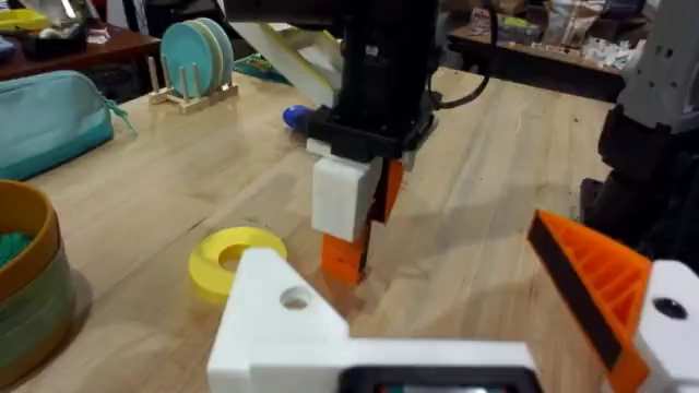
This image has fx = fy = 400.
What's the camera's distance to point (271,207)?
46.0 centimetres
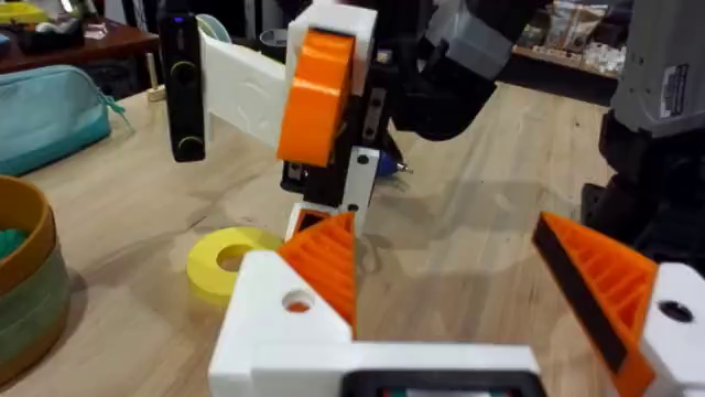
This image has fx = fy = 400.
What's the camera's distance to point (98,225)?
41.1 centimetres
